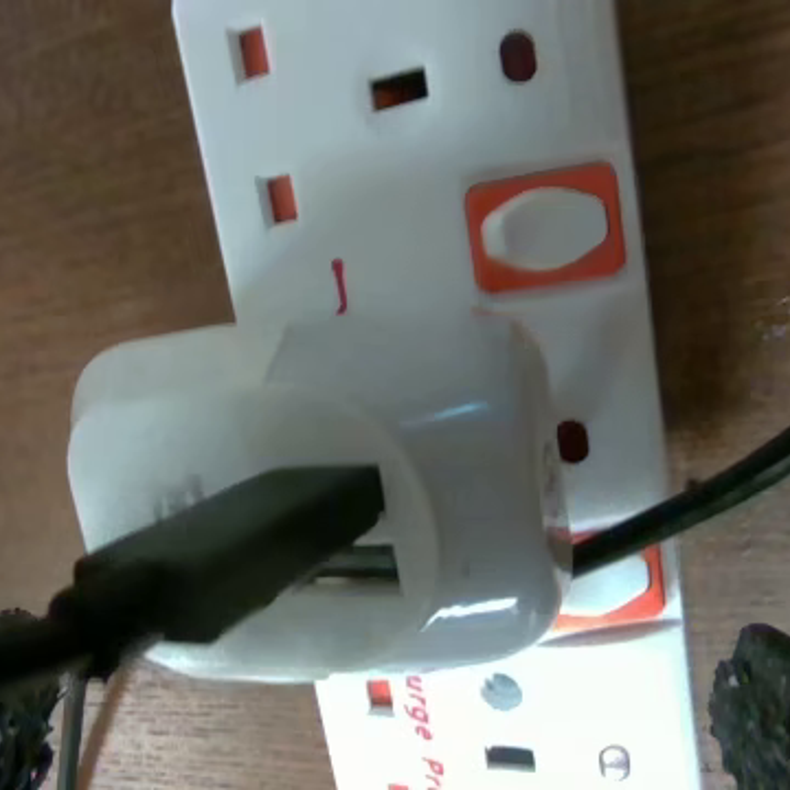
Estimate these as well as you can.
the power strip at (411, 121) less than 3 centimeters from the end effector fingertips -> No
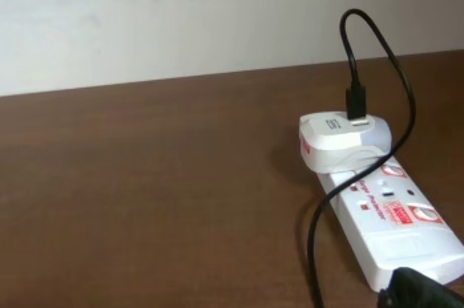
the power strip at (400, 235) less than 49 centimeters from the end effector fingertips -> Yes
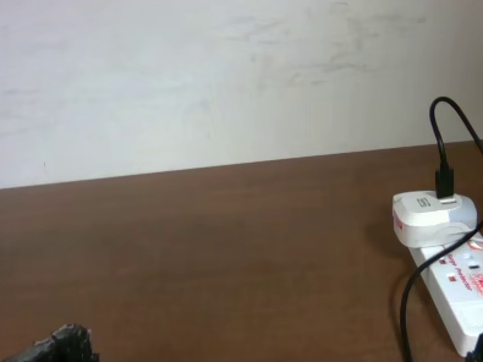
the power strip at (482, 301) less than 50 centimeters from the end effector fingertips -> Yes
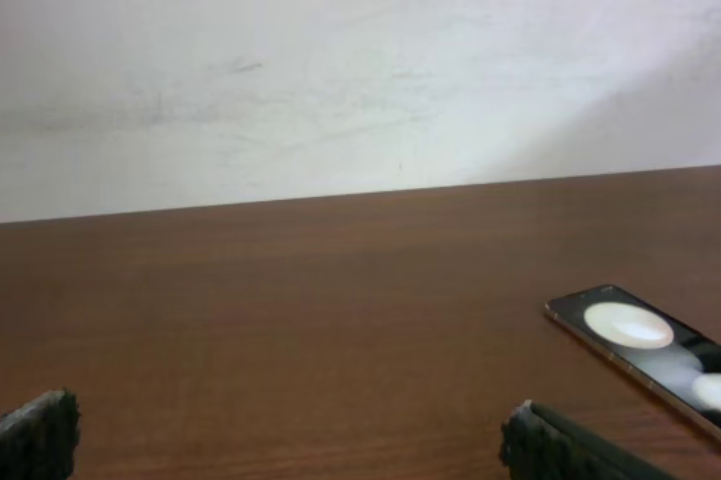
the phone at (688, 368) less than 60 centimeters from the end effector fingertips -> Yes
